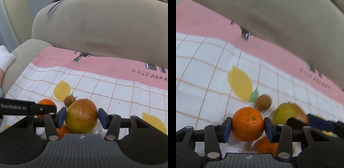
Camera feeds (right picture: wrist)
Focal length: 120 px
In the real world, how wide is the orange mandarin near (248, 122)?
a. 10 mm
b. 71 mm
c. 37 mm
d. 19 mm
c
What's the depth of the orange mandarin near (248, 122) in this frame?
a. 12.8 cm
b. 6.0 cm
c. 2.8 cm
a
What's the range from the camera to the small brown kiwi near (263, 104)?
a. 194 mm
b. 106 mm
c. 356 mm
a
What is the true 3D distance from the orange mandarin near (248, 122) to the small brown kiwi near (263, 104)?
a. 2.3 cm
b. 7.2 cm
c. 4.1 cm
b
